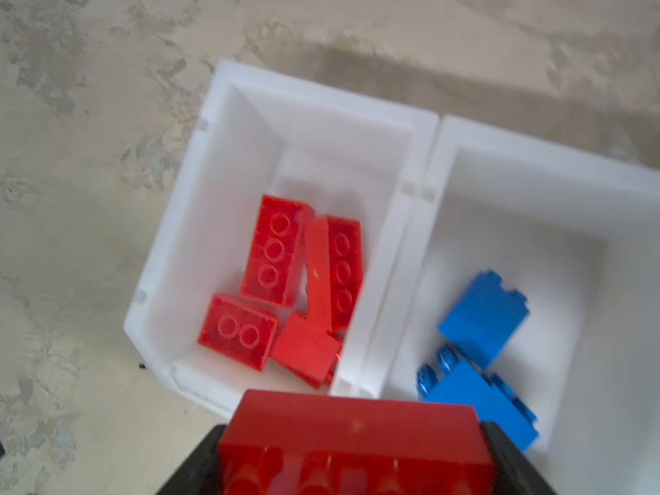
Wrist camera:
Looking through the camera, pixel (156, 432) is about twenty-six centimetres away.
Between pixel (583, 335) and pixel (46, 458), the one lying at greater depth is pixel (46, 458).
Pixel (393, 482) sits seven centimetres from the camera.
